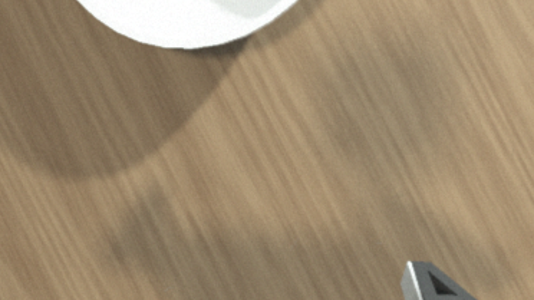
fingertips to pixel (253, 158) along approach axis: 4.4 inches.
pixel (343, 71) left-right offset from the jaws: 2.1 inches right.
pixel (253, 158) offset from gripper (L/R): 0.6 inches right.
